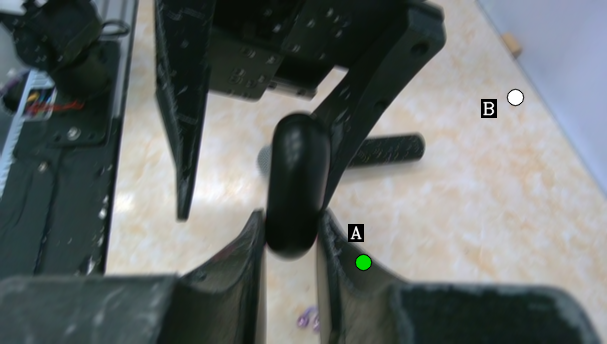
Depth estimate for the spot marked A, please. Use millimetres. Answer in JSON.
{"value_mm": 84}

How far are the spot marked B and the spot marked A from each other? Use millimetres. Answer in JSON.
{"value_mm": 621}

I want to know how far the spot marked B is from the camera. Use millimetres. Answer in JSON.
{"value_mm": 556}

